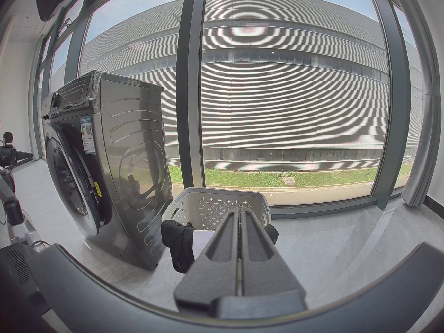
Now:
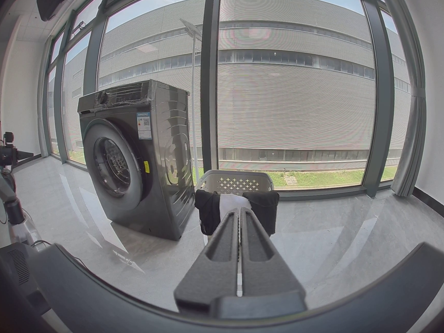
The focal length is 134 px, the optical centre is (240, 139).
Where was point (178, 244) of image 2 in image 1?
[153, 274]
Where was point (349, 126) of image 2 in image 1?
[361, 128]
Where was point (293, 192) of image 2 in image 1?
[294, 207]
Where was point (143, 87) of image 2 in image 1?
[85, 82]
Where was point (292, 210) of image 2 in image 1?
[293, 231]
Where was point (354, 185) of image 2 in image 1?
[362, 195]
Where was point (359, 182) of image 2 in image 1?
[368, 192]
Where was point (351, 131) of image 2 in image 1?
[363, 134]
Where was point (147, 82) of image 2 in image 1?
[89, 75]
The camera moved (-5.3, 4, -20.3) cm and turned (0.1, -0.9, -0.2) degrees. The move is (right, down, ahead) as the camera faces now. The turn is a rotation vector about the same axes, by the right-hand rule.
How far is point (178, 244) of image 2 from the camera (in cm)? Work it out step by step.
Same point in image 1: (153, 274)
Lens distortion: too large to triangulate
Depth ~ 58.6 cm
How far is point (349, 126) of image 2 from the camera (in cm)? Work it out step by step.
Same point in image 1: (361, 128)
Lens distortion: too large to triangulate
Depth ~ 92.3 cm
